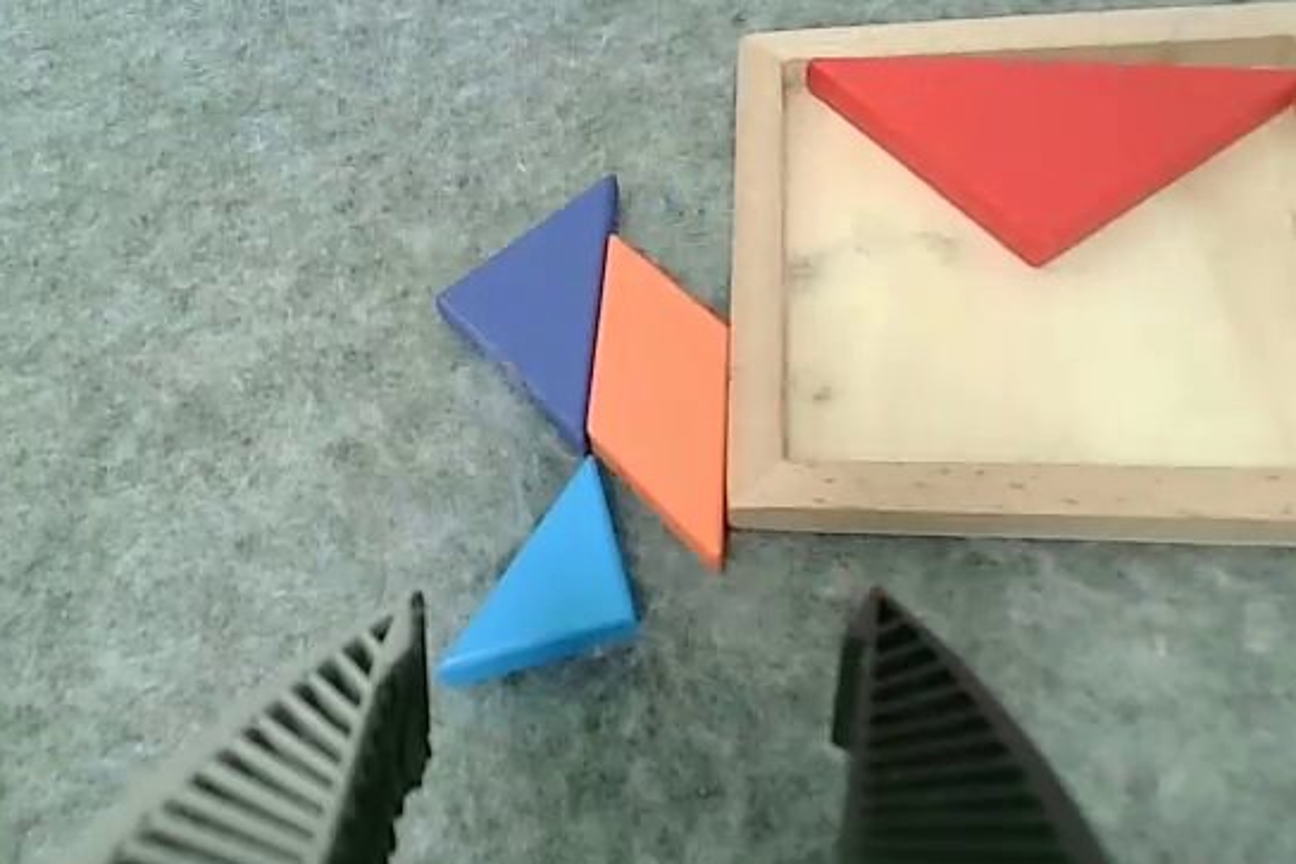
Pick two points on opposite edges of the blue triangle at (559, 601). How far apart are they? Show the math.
Real span: about 2.2 cm
Edges: (509, 565), (615, 641)
Span in the image = sqrt((615 - 509)^2 + (641 - 565)^2) = 130 px
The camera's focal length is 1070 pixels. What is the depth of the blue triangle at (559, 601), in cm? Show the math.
Distance = focal length * real span / span in the image = 1070 * 2.2 / 130 = 18.1 cm
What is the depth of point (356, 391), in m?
0.22
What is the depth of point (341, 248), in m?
0.24
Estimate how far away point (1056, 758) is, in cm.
16.4
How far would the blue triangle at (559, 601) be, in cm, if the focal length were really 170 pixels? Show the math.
Distance = focal length * real span / span in the image = 170 * 2.2 / 130 = 2.9 cm
